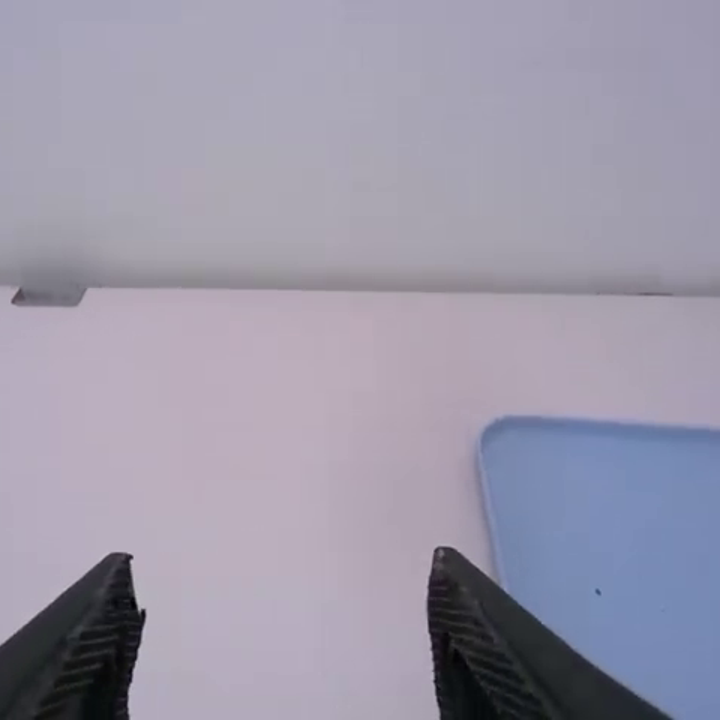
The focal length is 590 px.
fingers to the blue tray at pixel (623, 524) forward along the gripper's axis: 20.9 cm
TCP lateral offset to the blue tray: Right 20.8 cm
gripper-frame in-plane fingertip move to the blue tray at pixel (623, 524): Right 20.8 cm, then down 16.9 cm
